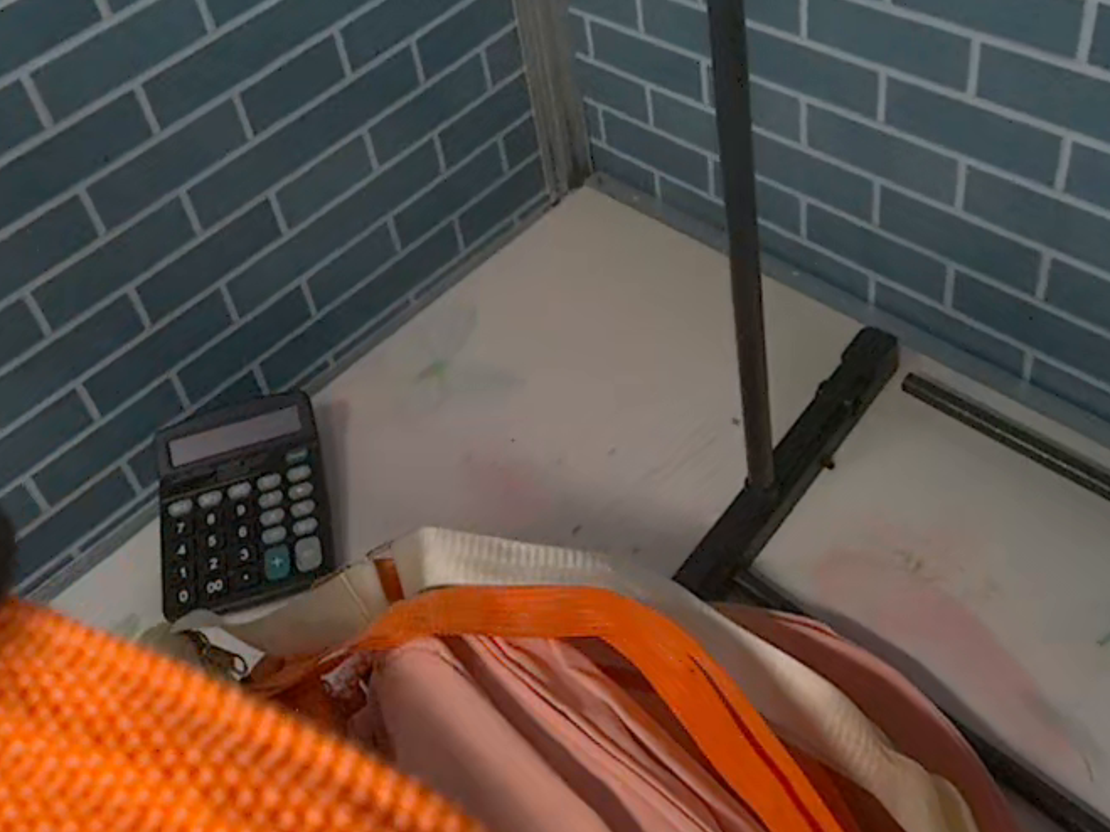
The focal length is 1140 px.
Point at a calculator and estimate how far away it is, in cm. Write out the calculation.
Location: (238, 506)
Edges: (159, 519), (328, 496)
Apparent size = √((328 - 159)² + (519 - 496)²) = 171 px
Physical size ≈ 12.1 cm
Depth = focal length · physical size / apparent size = 1140 · 12.1 / 171 = 80.7 cm
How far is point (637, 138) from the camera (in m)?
0.96
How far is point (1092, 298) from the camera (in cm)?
70.3
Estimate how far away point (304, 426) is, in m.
0.82
